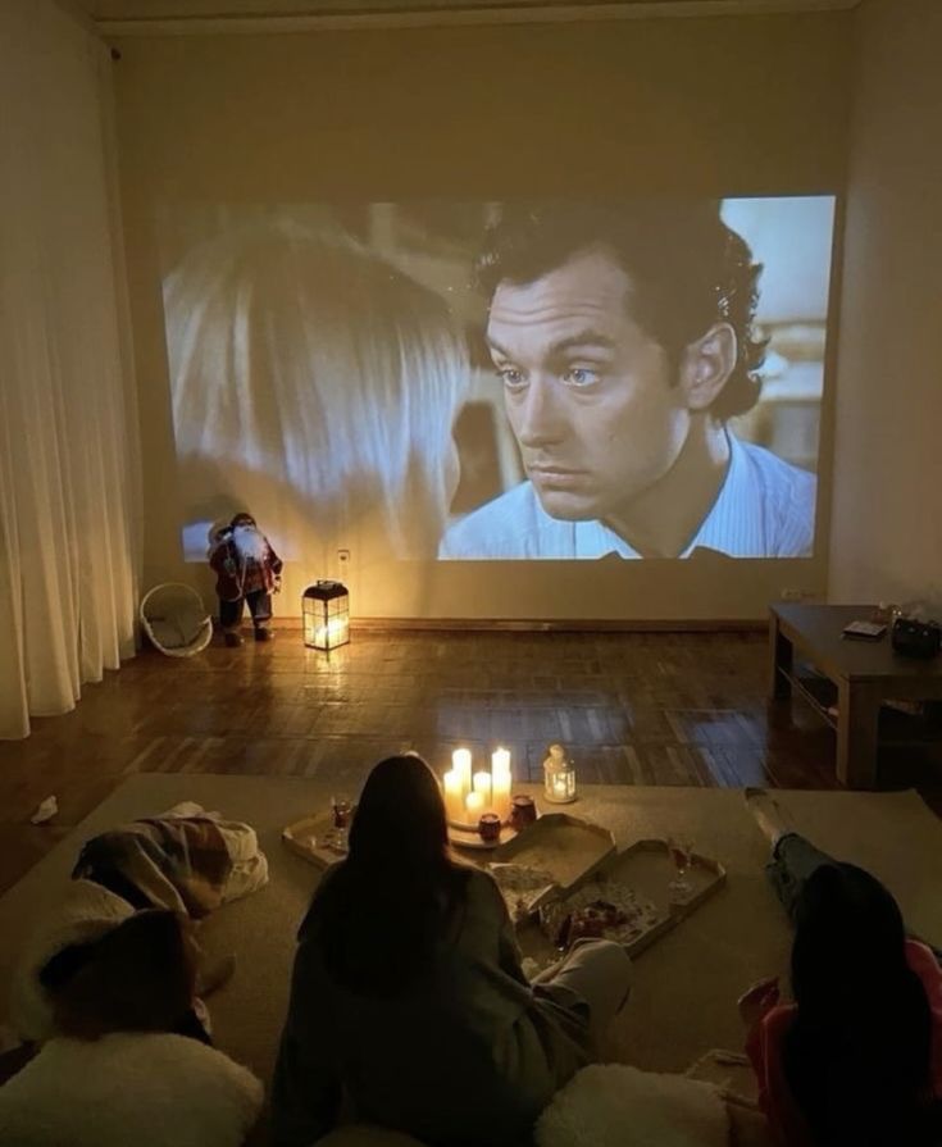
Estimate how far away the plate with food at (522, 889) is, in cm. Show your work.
Edges: (494, 863), (523, 921)
Physical span ≈ 16.2 cm
Apparent span = √((523 - 494)² + (921 - 863)²) = 65 px
Focal length ≈ 1000 px
Distance = focal length · physical span / apparent span = 1000 · 16.2 / 65 = 249.2 cm
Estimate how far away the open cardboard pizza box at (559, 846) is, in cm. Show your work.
Edges: (504, 886), (591, 822)
Physical span ≈ 29.5 cm
Apparent span = √((591 - 504)² + (886 - 822)²) = 108 px
Distance = focal length · physical span / apparent span = 1000 · 29.5 / 108 = 273.1 cm
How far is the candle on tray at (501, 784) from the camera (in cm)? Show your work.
Edges: (502, 747), (502, 820)
Physical span ≈ 21.3 cm
Apparent span = 820 - 747 = 73 px
Distance = focal length · physical span / apparent span = 1000 · 21.3 / 73 = 291.8 cm
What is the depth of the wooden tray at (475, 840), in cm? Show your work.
Edges: (448, 836), (515, 835)
Physical span ≈ 18.5 cm
Apparent span = √((515 - 448)² + (836 - 835)²) = 67 px
Distance = focal length · physical span / apparent span = 1000 · 18.5 / 67 = 276.1 cm
